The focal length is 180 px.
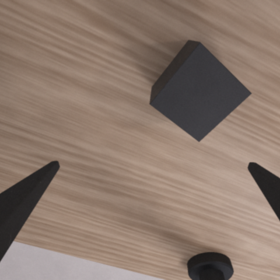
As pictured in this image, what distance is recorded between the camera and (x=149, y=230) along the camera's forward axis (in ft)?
1.084

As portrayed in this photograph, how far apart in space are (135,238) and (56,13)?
1.161ft

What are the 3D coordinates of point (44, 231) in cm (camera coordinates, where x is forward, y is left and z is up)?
(35.4, 17.6, -17.0)

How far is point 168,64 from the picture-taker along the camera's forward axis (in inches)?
7.36

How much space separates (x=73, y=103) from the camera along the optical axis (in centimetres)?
22.0

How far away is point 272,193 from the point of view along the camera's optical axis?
7.4 cm

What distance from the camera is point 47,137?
9.74 inches

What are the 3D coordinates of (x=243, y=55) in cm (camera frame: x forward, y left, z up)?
(17.6, -10.4, 8.5)

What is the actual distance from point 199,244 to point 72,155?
11.13 inches

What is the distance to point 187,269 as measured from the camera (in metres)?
0.390

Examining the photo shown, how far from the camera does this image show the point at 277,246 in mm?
326

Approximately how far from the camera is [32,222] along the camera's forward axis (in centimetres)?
34.3

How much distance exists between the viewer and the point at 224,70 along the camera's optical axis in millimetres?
132

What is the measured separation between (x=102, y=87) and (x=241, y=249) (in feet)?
1.261

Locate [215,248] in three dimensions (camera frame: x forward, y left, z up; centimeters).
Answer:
(34.4, -14.6, -21.0)
